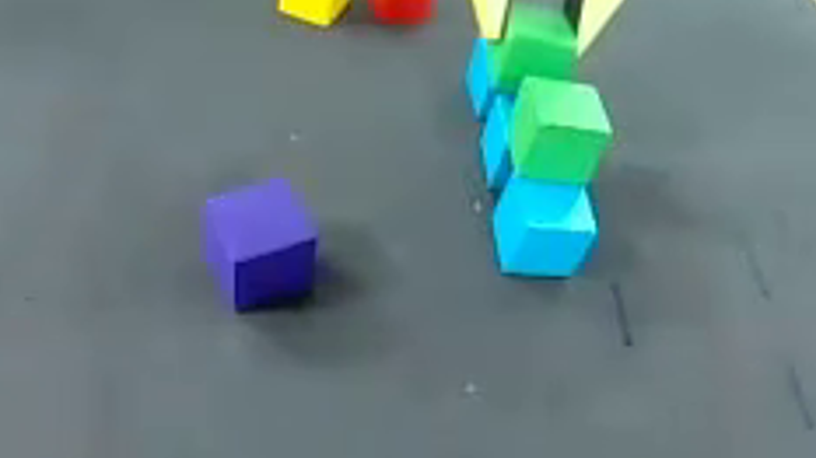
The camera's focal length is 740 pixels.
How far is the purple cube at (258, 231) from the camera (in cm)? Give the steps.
True size ≈ 4.2 cm
Edge pixels: (247, 186), (275, 301)
Size in pixels = √((275 - 247)² + (301 - 186)²) = 118 px
Depth = focal length × true size / size in pixels = 740 × 4.2 / 118 = 26.3 cm
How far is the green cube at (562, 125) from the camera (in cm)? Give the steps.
True size ≈ 4.0 cm
Edge pixels: (562, 82), (562, 183)
Size in pixels = 183 - 82 = 101 px
Depth = focal length × true size / size in pixels = 740 × 4.0 / 101 = 29.3 cm
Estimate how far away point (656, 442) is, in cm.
25.5
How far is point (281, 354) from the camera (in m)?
0.25
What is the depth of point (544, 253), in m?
0.28
